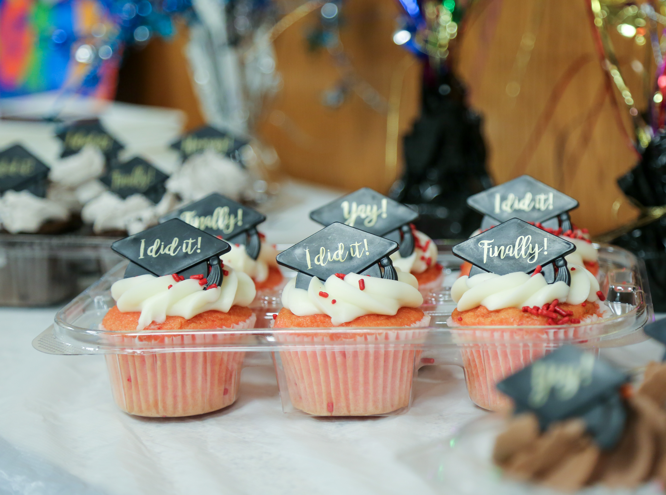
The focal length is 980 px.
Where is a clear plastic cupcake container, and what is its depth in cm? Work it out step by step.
Pixel: (331, 352)
Edge pixels: (38, 347), (649, 319)
Span in pixels = sqrt((649 - 38)**2 + (347 - 319)**2) = 612 px
Physical span ~ 27.0 cm
Depth = focal length * physical span / span in pixels = 980 * 27.0 / 612 = 43.2 cm
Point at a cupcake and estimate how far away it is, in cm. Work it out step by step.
Pixel: (178, 326)
Edge pixels: (171, 416), (184, 223)
Span in pixels = sqrt((184 - 171)**2 + (416 - 223)**2) = 193 px
Physical span ~ 8.7 cm
Depth = focal length * physical span / span in pixels = 980 * 8.7 / 193 = 44.2 cm
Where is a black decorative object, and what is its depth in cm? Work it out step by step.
Pixel: (443, 160)
Edge pixels: (442, 237), (446, 71)
Span in pixels = sqrt((446 - 442)**2 + (237 - 71)**2) = 166 px
Physical span ~ 10.8 cm
Depth = focal length * physical span / span in pixels = 980 * 10.8 / 166 = 63.8 cm
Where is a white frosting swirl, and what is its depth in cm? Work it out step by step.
Pixel: (523, 290)
Edge pixels: (451, 294), (597, 286)
Span in pixels = sqrt((597 - 451)**2 + (294 - 286)**2) = 146 px
Physical span ~ 6.4 cm
Depth = focal length * physical span / span in pixels = 980 * 6.4 / 146 = 43.0 cm
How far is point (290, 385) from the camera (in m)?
0.439
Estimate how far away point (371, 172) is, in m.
0.864
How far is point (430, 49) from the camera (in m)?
0.608
